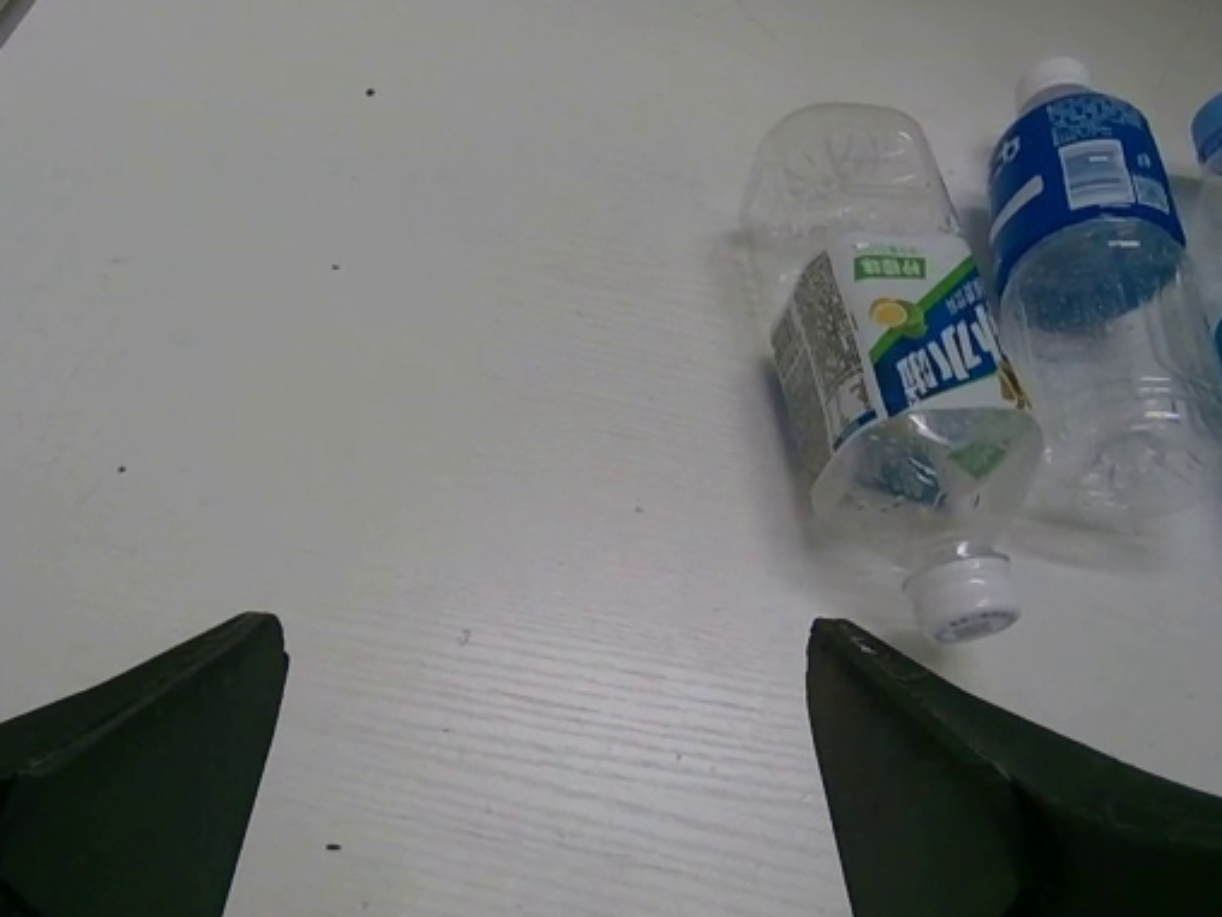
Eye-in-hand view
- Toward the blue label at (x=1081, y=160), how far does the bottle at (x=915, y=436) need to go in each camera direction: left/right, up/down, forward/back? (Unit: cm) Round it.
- Right by 9 cm, up by 11 cm and forward by 6 cm.
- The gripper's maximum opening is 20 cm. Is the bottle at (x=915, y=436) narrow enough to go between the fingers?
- Yep.
